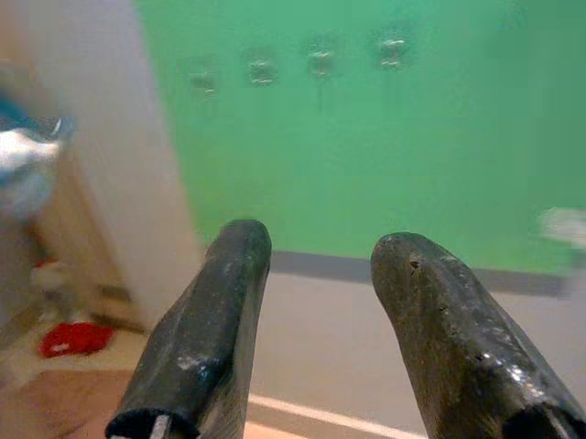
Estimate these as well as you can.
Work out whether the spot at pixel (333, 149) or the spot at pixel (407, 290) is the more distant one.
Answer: spot at pixel (333, 149)
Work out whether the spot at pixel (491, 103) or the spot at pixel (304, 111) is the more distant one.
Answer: spot at pixel (304, 111)
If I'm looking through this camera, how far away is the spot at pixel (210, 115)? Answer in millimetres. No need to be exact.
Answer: 570
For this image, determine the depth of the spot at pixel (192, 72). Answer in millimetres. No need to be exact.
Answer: 548
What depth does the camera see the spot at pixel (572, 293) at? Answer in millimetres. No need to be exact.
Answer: 516
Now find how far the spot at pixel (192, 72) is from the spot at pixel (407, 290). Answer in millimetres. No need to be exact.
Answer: 548
